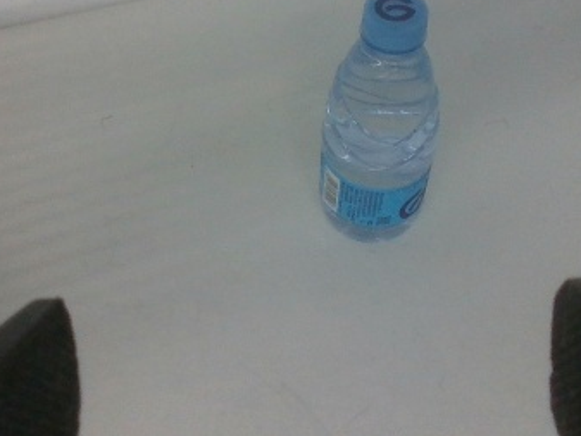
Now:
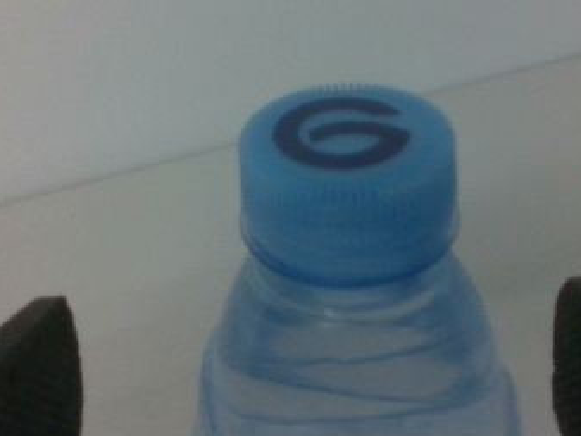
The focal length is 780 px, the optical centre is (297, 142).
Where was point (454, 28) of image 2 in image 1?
out of view
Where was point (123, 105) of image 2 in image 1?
out of view
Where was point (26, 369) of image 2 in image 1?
on the gripper
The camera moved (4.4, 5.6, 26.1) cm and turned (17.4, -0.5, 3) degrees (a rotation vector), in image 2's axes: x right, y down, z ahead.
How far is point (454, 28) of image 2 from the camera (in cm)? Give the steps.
Match in image 1: out of view, so can't triangulate
Estimated depth ≈ 44.8 cm
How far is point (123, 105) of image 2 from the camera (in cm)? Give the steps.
Match in image 1: out of view, so can't triangulate
Estimated depth ≈ 39.7 cm
